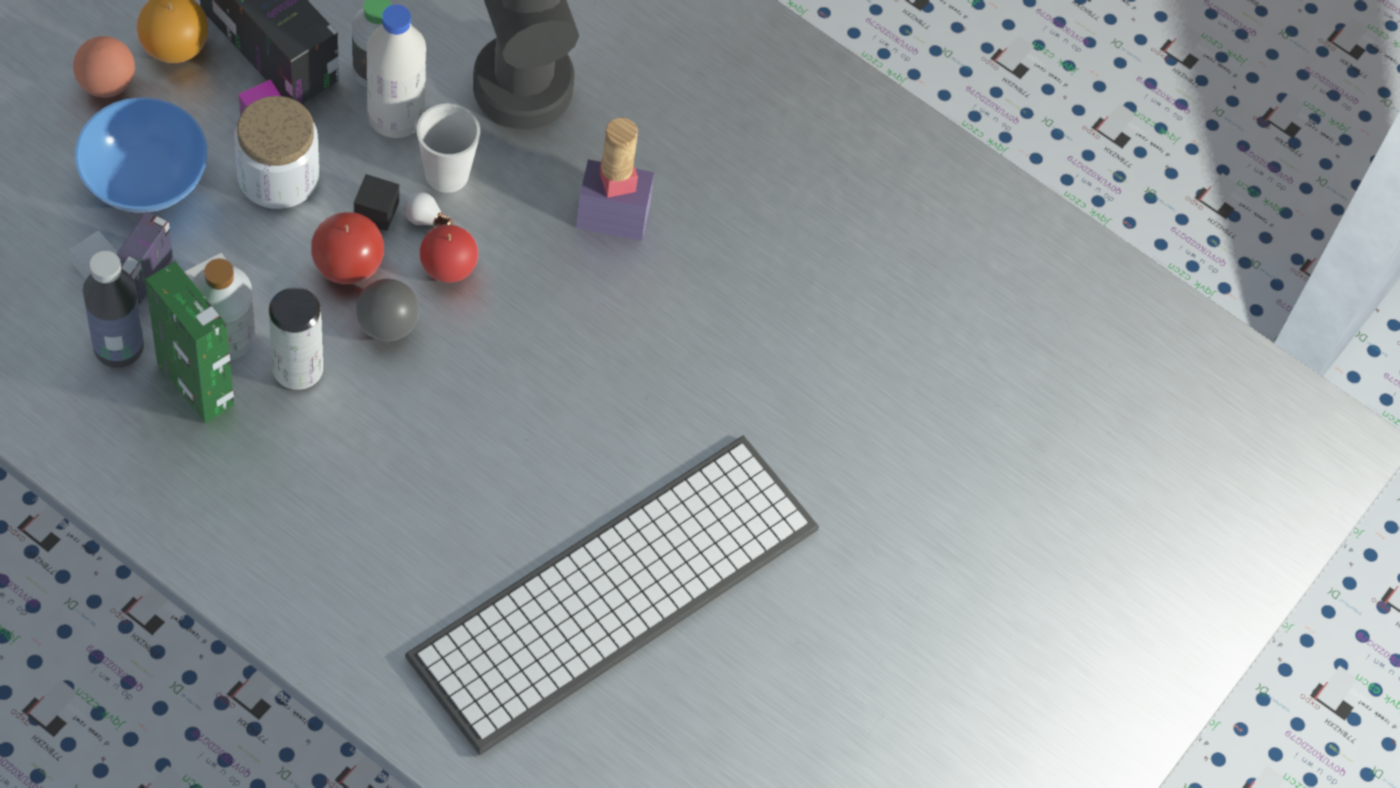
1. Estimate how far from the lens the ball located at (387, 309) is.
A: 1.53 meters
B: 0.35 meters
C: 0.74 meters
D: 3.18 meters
D
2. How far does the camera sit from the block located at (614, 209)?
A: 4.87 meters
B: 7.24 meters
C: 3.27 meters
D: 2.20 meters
C
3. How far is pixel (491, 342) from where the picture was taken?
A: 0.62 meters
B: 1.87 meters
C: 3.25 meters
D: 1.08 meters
C
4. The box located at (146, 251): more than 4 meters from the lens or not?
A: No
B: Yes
A
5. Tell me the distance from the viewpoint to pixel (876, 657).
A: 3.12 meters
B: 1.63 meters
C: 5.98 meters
A
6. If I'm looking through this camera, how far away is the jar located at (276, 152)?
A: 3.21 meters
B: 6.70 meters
A
